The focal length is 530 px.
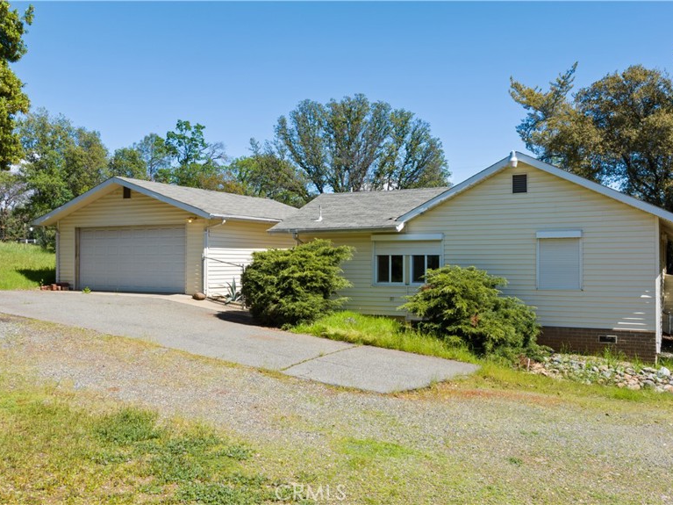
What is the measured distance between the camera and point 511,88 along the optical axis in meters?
27.8

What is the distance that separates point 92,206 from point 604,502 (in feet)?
64.2

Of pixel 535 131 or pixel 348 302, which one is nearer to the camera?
pixel 348 302

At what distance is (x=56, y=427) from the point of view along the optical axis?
5301mm

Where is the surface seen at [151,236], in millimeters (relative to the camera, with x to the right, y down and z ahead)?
(-6579, -563, 18847)

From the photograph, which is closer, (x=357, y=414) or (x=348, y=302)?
(x=357, y=414)

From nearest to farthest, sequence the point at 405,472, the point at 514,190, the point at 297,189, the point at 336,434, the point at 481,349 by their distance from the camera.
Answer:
the point at 405,472 < the point at 336,434 < the point at 481,349 < the point at 514,190 < the point at 297,189

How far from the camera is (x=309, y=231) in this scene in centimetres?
1585

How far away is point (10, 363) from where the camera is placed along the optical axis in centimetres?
808

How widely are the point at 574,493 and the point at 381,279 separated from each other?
432 inches

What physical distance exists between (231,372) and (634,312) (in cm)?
962

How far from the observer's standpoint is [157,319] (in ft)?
43.5

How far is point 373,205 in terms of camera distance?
17818 millimetres

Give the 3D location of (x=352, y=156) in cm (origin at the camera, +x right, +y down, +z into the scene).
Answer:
(149, -908, 5041)

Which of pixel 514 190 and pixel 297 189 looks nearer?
pixel 514 190

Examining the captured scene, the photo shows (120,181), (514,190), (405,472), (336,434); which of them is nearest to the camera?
(405,472)

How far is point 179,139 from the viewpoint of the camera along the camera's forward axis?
166 feet

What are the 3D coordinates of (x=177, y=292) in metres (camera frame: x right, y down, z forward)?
(-5.43, 1.38, 18.13)

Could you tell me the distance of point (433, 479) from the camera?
463cm

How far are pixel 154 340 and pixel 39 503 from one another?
7065 millimetres

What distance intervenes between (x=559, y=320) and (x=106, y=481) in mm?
11717

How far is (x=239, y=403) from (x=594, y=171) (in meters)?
20.0

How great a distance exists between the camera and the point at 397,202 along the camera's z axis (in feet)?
58.2
